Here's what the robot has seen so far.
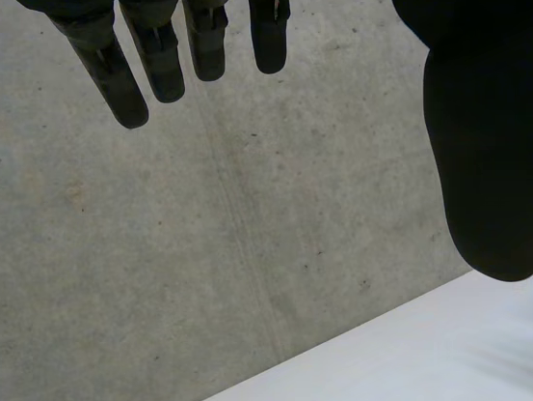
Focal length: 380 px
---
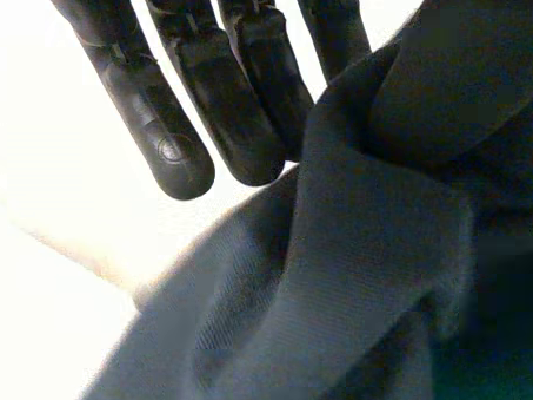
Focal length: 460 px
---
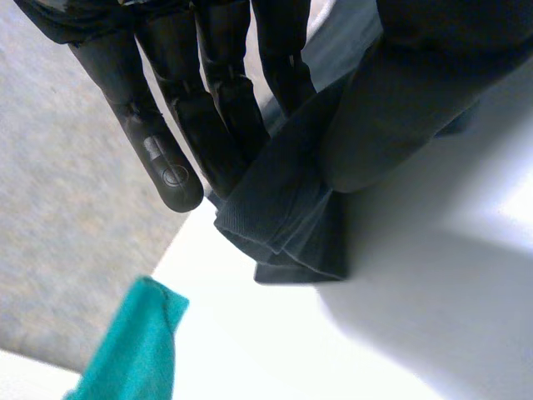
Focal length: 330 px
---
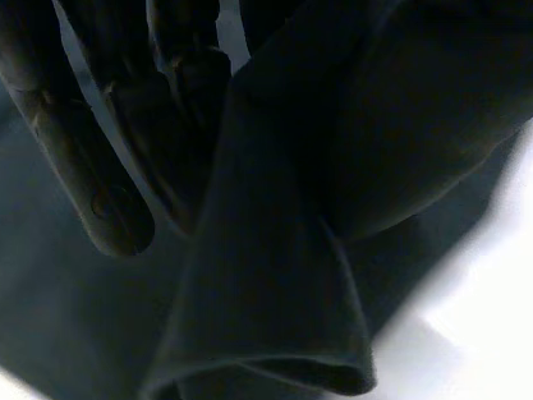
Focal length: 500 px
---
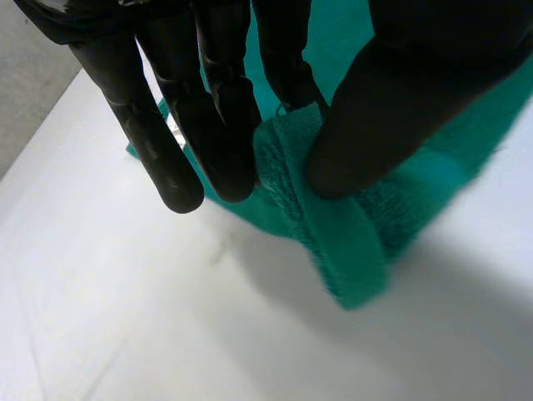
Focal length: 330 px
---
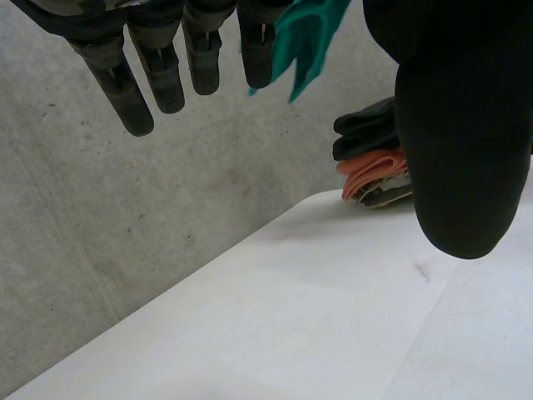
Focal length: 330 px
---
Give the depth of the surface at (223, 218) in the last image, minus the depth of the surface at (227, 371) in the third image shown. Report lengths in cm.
55.6 centimeters.

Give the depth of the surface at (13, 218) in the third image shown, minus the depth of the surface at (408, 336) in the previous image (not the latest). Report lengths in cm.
40.2 centimeters.

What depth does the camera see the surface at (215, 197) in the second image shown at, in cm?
47.8 centimeters.

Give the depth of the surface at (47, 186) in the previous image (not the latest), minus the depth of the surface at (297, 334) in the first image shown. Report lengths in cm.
-27.0 centimeters.

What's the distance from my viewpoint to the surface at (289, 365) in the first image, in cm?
68.1 centimeters.

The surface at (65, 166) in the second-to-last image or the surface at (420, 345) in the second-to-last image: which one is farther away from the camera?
The surface at (65, 166) in the second-to-last image.

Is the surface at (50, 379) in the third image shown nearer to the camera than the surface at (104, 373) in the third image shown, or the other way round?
The surface at (104, 373) in the third image shown.

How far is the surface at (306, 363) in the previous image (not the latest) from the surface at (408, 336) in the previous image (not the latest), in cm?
5.2 centimeters.

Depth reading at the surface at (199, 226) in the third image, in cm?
56.1 centimeters.

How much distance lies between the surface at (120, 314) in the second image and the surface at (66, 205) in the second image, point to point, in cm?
12.1 centimeters.

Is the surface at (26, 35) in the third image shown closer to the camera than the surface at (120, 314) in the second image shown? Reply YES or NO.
NO.

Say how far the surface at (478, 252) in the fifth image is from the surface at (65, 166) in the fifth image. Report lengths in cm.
48.1 centimeters.

